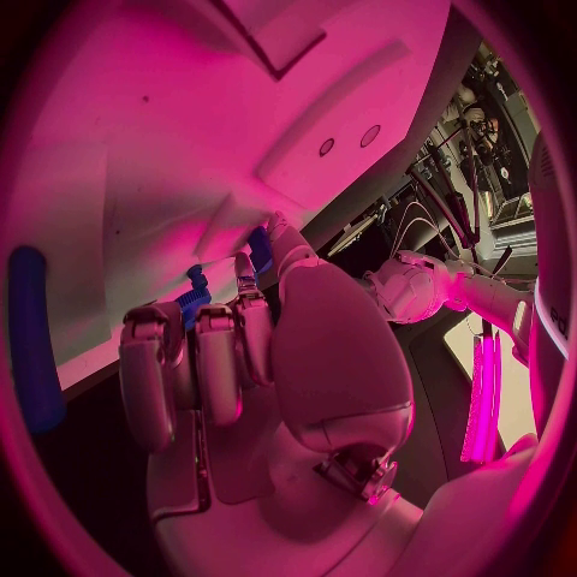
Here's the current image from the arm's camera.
Estimate depth: the spot at pixel [267, 116].
Answer:
0.058 meters
How far does the spot at pixel [326, 173] sit from the spot at pixel [320, 188]?
Answer:
0.018 meters
How far does the camera sit from the spot at pixel [320, 188]?
Answer:
0.137 meters
Compare the depth of the spot at pixel [416, 166] and the spot at pixel [331, 174]; which is closer to the camera?
Answer:
the spot at pixel [331, 174]
Distance from the spot at pixel [197, 299] to the spot at pixel [416, 166]?
Answer:
0.712 meters
What depth does the camera see the spot at pixel [326, 173] at?
Answer:
0.120 meters
Estimate depth: the spot at pixel [269, 154].
Answer:
0.078 meters
From where this photo was taken, how far away is the spot at pixel [197, 299]?
Answer:
0.155 meters
